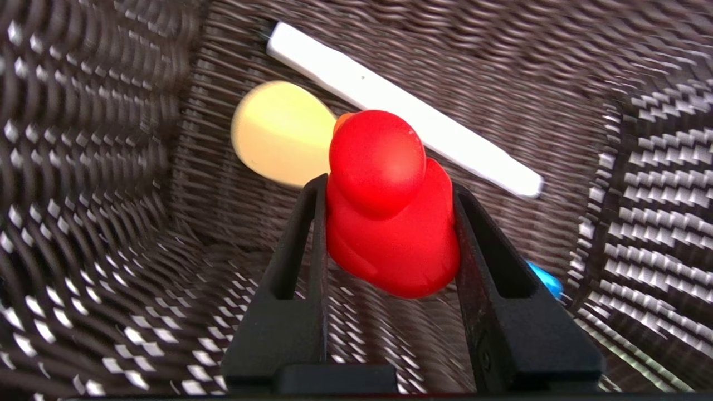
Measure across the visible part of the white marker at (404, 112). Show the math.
Physical span ≈ 14.9 cm
Endpoints: (271, 35), (540, 190)
Span in pixels = sqrt((540 - 271)^2 + (190 - 35)^2) = 310 px
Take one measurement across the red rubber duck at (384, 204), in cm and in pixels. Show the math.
Physical span ≈ 4.2 cm
Endpoints: (327, 204), (452, 204)
Span in pixels = 452 - 327 = 125 px
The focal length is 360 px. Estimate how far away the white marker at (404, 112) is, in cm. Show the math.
Distance = focal length * physical span / span in pixels = 360 * 14.9 / 310 = 17.3 cm
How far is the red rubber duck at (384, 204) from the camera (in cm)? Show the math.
Distance = focal length * physical span / span in pixels = 360 * 4.2 / 125 = 12.1 cm
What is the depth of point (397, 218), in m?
0.115
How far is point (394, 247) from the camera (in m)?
0.115
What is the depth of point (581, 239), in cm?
20.9
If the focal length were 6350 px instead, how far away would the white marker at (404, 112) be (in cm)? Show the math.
Distance = focal length * physical span / span in pixels = 6350 * 14.9 / 310 = 305.2 cm
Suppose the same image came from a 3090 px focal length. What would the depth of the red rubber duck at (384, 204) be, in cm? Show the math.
Distance = focal length * physical span / span in pixels = 3090 * 4.2 / 125 = 103.8 cm
